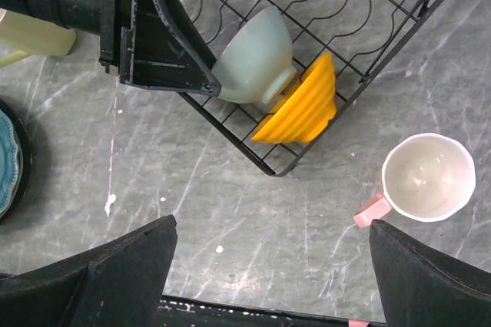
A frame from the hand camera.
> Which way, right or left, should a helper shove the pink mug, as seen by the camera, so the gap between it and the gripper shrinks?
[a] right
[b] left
b
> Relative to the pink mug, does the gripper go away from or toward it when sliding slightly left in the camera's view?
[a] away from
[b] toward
a
